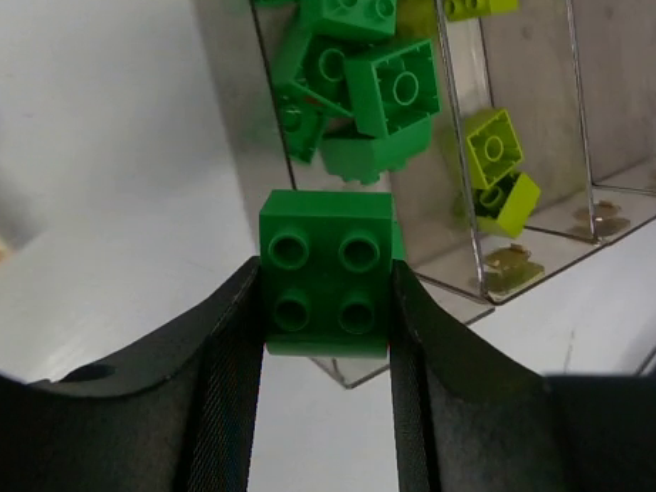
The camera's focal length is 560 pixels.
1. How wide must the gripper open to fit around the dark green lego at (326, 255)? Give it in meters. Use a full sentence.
The physical width of the dark green lego at (326, 255) comes out to 0.029 meters.
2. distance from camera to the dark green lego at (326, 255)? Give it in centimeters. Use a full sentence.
The distance between the lens and the dark green lego at (326, 255) is 12.3 centimeters.
